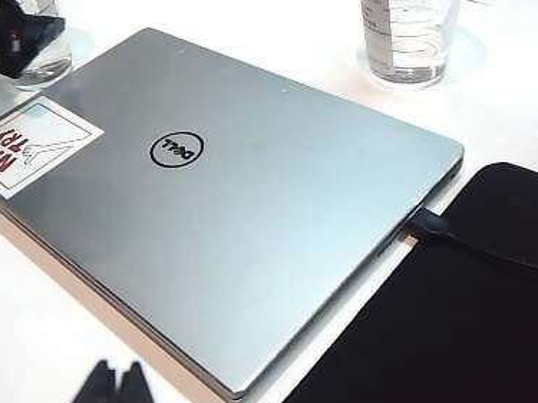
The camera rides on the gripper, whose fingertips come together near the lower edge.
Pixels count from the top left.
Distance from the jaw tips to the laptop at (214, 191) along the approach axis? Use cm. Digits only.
29.0

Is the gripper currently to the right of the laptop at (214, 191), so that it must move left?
no

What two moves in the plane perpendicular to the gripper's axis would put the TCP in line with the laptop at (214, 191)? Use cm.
right by 2.4, down by 17.8

